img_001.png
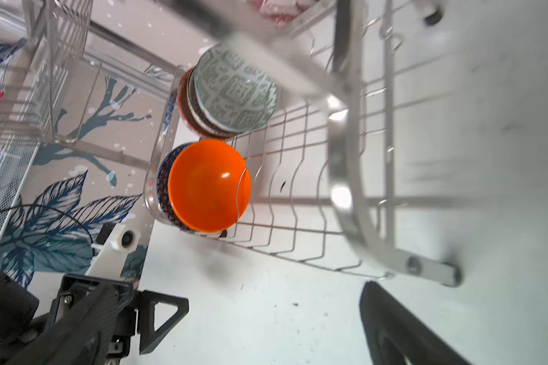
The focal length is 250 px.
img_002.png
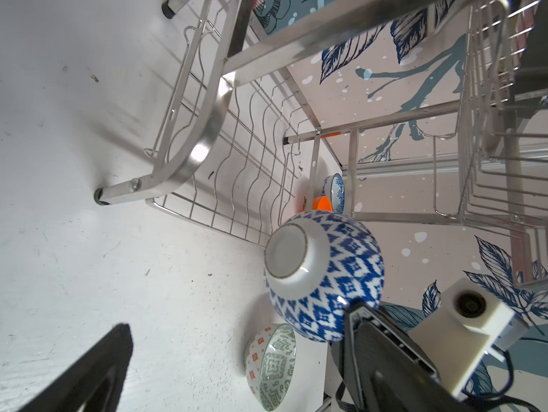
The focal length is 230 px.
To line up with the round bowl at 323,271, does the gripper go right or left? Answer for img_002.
Right
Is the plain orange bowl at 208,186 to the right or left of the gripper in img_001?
Left
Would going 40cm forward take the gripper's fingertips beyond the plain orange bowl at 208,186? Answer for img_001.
Yes
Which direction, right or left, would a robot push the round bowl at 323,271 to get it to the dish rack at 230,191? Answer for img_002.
Left
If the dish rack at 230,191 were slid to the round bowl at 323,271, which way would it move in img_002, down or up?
Down
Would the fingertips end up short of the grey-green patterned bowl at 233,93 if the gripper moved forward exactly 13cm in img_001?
Yes
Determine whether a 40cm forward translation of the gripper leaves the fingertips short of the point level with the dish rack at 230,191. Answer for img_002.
No
